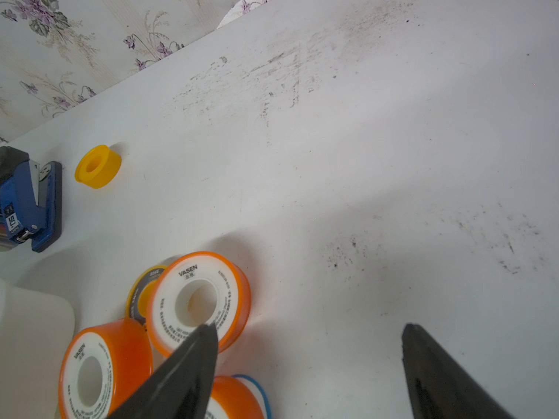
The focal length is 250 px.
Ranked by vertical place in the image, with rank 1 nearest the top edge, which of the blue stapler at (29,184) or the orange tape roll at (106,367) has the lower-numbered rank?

the blue stapler

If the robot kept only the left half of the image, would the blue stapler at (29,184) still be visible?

yes

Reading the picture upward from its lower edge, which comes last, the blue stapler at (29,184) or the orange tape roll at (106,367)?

the blue stapler

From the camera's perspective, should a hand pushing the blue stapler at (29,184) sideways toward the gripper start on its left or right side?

left

